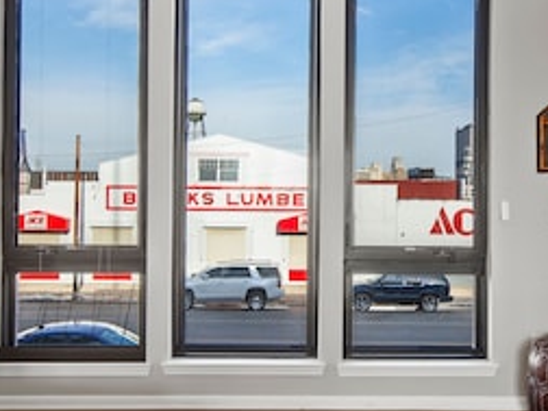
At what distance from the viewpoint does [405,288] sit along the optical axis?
3694 mm

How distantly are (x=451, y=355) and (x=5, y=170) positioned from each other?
111 inches

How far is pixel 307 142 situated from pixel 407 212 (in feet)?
2.35

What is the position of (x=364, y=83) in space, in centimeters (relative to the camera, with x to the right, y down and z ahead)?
(53, -72, 362)

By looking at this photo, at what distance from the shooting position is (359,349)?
12.0ft

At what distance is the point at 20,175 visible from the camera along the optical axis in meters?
3.63

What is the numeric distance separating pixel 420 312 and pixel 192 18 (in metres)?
2.20

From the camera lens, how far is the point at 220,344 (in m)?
3.69

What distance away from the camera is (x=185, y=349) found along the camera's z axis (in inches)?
145

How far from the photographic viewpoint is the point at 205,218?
12.1 ft

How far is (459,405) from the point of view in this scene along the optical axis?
3571mm

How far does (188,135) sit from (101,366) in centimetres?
141

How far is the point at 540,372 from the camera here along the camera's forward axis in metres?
3.29

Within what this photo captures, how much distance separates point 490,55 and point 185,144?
185 cm

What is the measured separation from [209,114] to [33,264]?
135 centimetres

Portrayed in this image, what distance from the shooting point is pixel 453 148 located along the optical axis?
3651 millimetres

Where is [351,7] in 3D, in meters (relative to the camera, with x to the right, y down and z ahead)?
(0.45, -1.16, 3.56)

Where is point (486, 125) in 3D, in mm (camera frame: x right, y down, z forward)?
(1238, -477, 3604)
